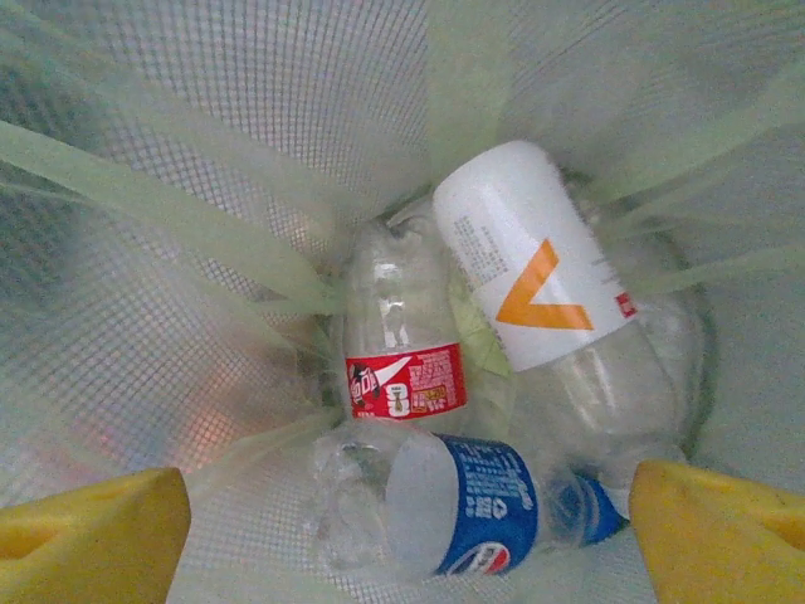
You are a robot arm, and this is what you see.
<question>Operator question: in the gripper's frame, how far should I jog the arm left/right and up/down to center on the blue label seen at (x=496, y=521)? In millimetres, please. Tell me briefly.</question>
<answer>Move 37 millimeters right and 93 millimeters down.</answer>
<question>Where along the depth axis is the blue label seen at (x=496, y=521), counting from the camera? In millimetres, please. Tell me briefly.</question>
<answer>Its depth is about 199 millimeters.</answer>
